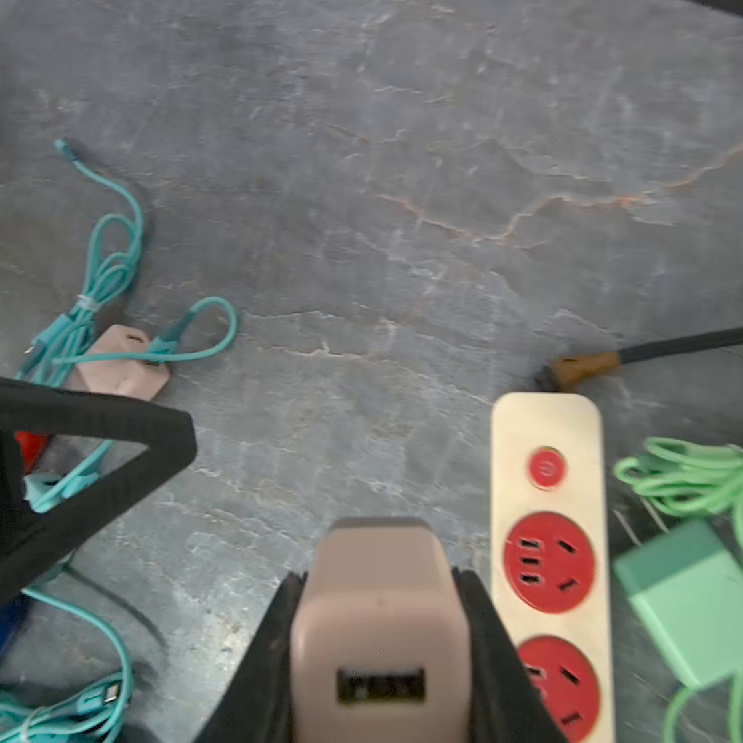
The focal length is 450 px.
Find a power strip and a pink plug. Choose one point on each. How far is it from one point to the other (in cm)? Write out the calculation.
Power strip: pixel (545, 428), depth ≈ 20.0 cm
Pink plug: pixel (377, 635), depth ≈ 6.4 cm
Offset across the image ≈ 7.5 cm
Depth offset = 20.0 − 6.4 = 13.6 cm
Total distance = √(offset across the image² + depth offset²) = √(7.5² + 13.6²) = 15.5 cm
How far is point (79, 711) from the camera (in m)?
0.23
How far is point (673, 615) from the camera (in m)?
0.17
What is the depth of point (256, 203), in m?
0.29
